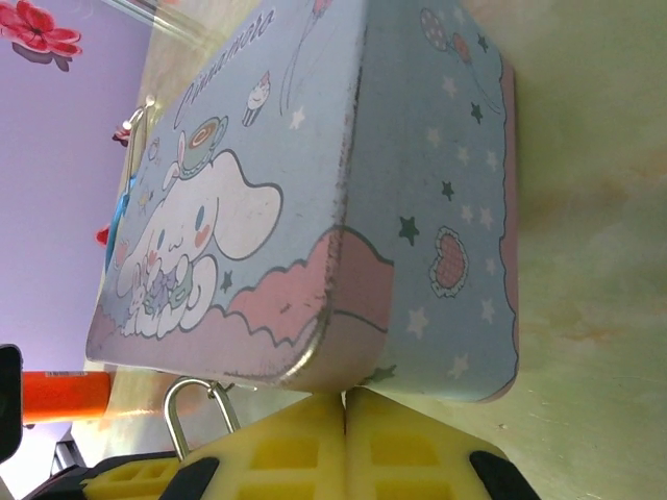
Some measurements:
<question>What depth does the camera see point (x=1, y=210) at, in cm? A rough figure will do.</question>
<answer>58 centimeters</answer>
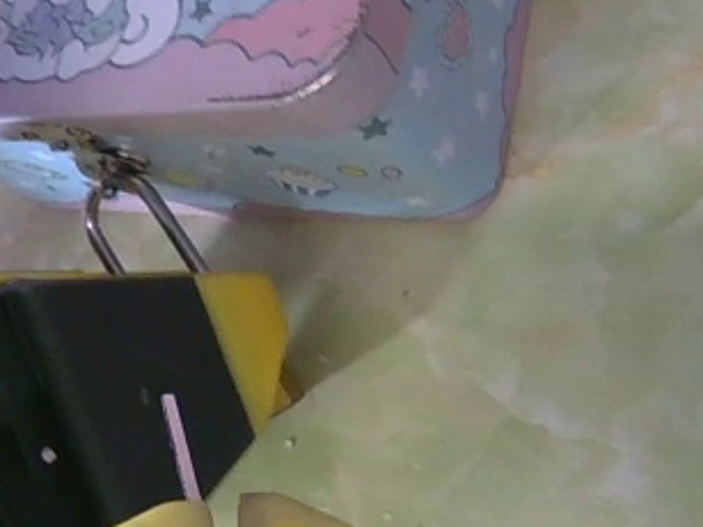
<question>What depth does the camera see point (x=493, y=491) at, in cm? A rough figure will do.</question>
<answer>20 centimeters</answer>
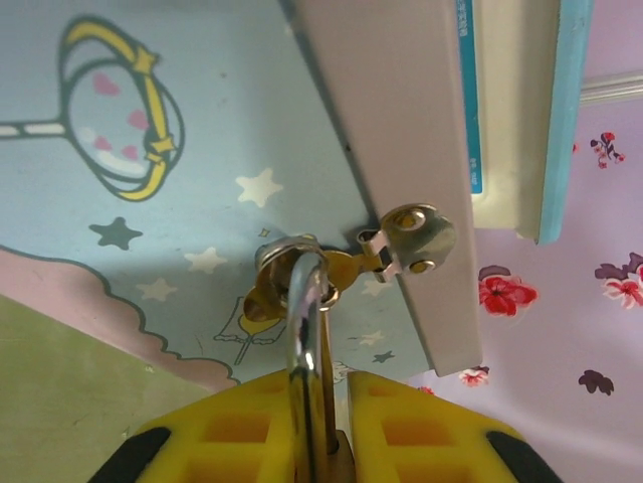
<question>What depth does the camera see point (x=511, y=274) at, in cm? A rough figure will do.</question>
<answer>66 centimeters</answer>
